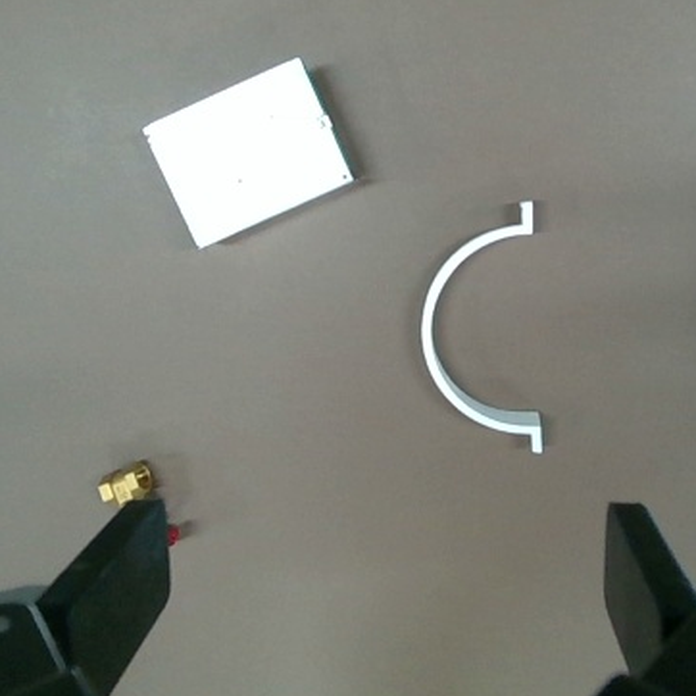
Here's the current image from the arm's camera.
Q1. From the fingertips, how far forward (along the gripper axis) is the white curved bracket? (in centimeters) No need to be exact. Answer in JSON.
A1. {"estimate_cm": 42}

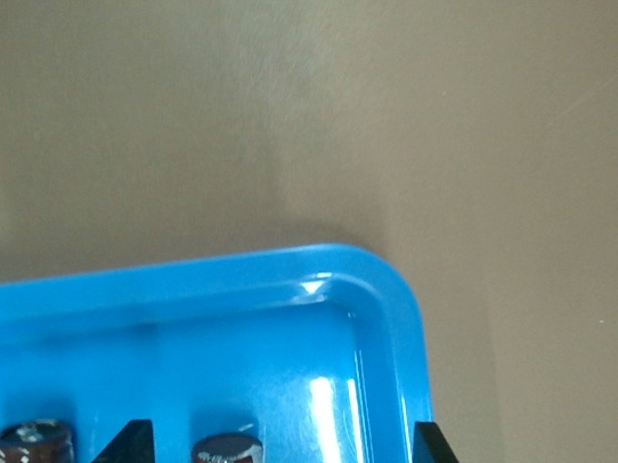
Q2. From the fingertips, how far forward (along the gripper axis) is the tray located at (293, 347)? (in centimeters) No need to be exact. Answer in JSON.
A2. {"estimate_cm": 4}

